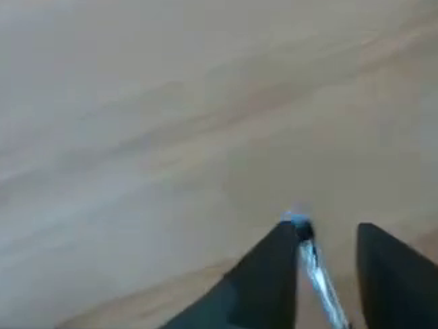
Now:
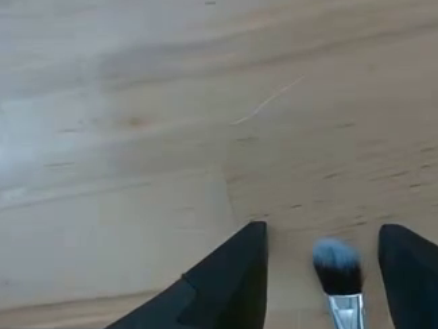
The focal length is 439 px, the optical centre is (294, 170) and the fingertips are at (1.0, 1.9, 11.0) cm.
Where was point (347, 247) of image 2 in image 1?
[304, 215]
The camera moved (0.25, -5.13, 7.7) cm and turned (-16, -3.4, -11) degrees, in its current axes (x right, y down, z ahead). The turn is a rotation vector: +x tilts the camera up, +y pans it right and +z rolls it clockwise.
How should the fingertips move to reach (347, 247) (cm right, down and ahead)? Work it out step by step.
Same point in image 1: (304, 215)
Lens distortion: small
With the camera's turn undone = (304, 215) rotated by (16, 3.4, 11) degrees = (333, 96)
Disparity in y = 96 − 247 = -151 px
Pixels from centre = 96 − 170 = -74 px
Depth = (focal length × move down − pixels from centre × move ahead) / disparity = (439 × (-5.13) − (-74) × 7.7) / (-151) = (-2252.07 − (-569.8)) / (-151) = -1682.27 / (-151) = 11.1 cm
Right of the camera = (x − centre x) × depth / focal length = (347 − 294) × 11.1 / 439 = 1.3 cm
Down from the camera = (y − centre y) × depth / focal length = (247 − 170) × 11.1 / 439 = 1.9 cm
From the fingertips = (right, down, depth) − fingertips = (1.3, 1.9, 11.1) − (1.0, 1.9, 11.0) = (0.3, 0.0, 0.1) cm
If I closed now, would that point be between the fingertips? yes
